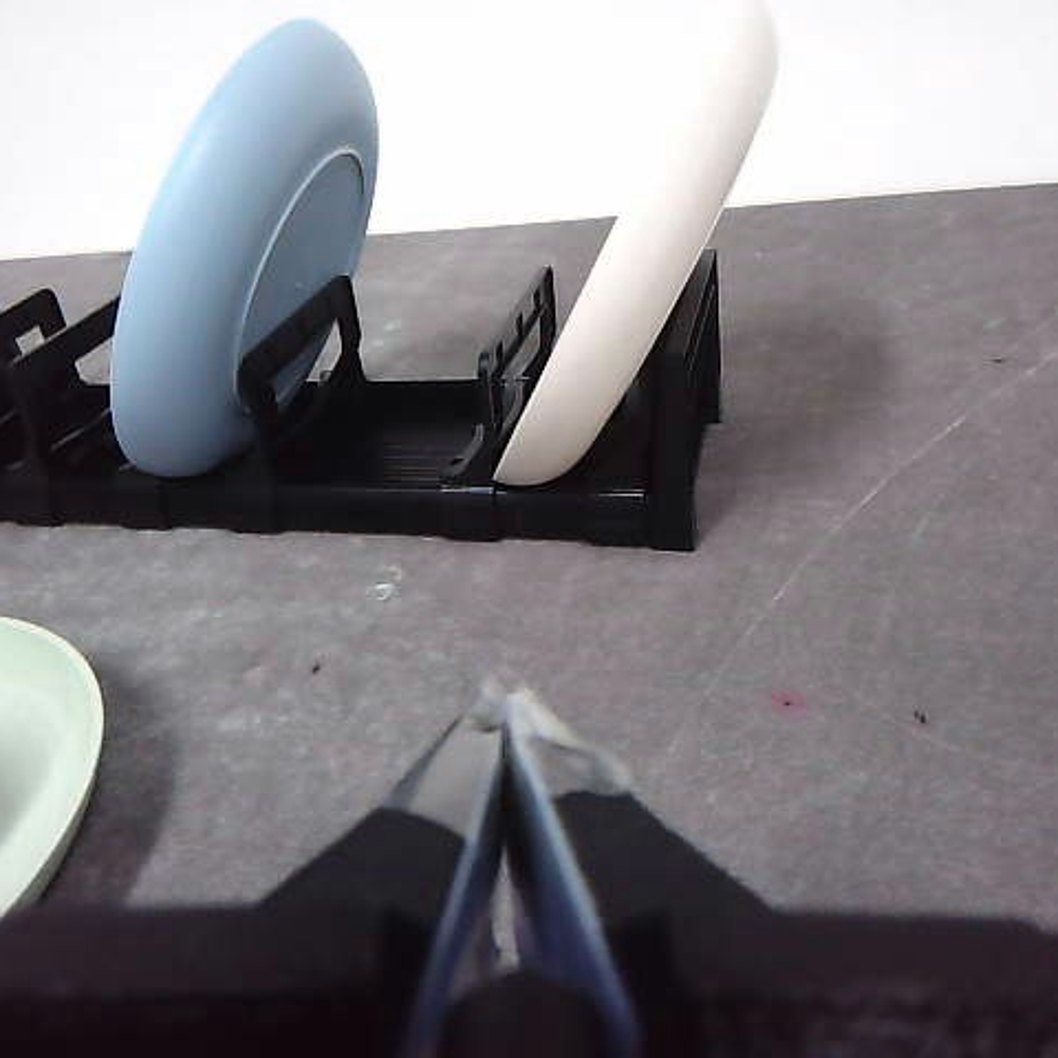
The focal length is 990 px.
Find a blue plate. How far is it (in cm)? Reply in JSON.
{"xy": [256, 219], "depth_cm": 35.2}
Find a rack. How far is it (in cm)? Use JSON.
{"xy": [27, 397], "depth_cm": 43.8}
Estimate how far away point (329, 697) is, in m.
0.34
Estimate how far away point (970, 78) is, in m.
0.66
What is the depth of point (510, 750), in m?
0.11
